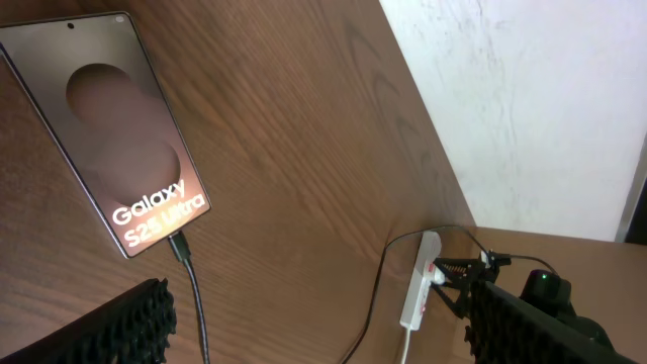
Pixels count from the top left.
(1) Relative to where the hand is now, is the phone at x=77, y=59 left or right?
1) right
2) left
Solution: 2) left
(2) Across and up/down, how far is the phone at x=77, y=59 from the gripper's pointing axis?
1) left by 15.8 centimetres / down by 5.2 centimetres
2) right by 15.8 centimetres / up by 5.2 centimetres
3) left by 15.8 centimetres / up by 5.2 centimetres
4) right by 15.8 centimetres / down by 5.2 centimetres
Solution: 3) left by 15.8 centimetres / up by 5.2 centimetres
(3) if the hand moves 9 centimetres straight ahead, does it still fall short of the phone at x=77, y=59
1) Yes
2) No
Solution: 1) Yes
